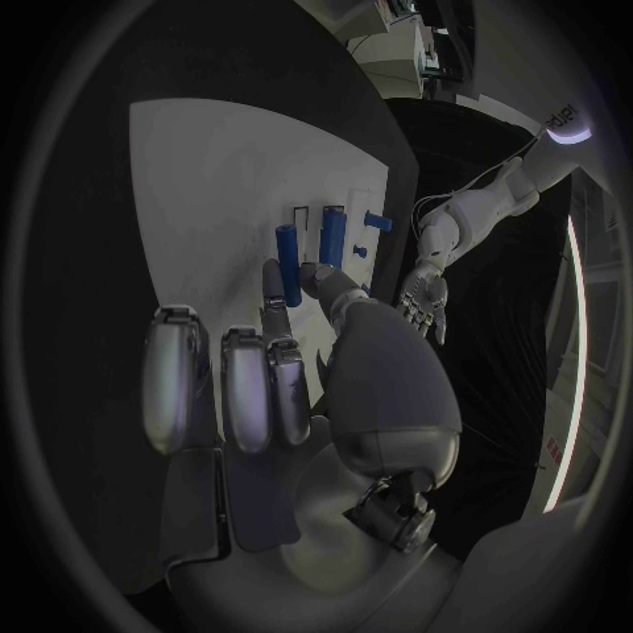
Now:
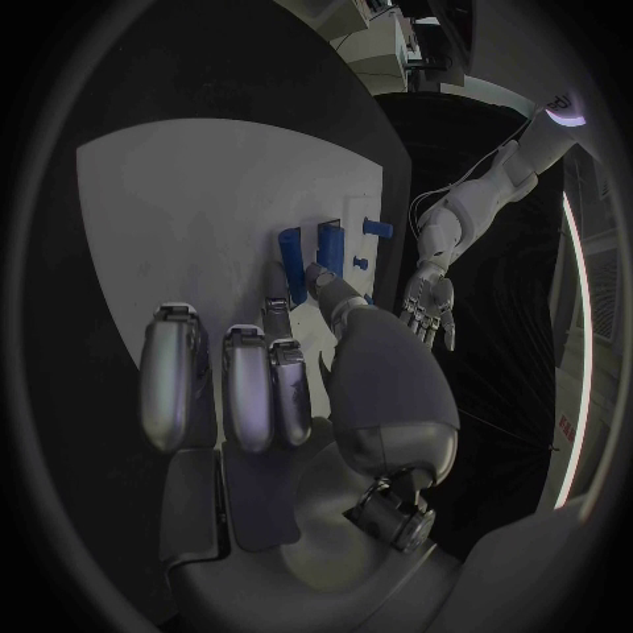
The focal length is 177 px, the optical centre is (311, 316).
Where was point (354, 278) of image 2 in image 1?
[352, 265]
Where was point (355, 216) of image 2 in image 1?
[358, 208]
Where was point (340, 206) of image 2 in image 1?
[345, 197]
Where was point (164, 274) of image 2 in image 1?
[191, 226]
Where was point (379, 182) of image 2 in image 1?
[383, 180]
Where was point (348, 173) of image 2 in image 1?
[354, 168]
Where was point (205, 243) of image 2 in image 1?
[227, 207]
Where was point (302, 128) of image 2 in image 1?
[316, 123]
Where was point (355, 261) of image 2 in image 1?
[355, 249]
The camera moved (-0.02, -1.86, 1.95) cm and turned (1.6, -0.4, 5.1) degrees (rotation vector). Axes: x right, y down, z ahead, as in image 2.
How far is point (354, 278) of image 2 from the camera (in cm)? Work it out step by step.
Match in image 1: (352, 265)
Lens distortion: too large to triangulate
Depth ~ 27.2 cm
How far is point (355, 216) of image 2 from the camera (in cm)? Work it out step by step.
Match in image 1: (358, 208)
Lens distortion: too large to triangulate
Depth ~ 22.5 cm
